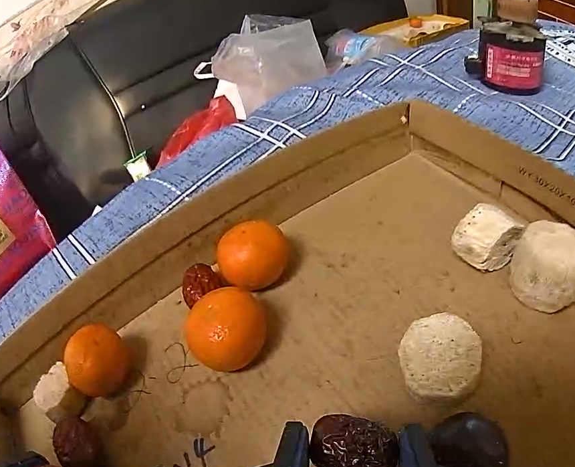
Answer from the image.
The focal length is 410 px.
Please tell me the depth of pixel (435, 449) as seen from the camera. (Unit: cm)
10.7 centimetres or so.
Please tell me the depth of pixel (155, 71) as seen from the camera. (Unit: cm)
91.7 centimetres or so.
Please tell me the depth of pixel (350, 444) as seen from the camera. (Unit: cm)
10.6 centimetres or so.
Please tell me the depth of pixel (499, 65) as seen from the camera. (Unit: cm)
29.2 centimetres or so.
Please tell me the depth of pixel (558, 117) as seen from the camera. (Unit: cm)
25.9 centimetres or so.
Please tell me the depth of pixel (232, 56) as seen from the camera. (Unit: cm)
66.1 centimetres or so.
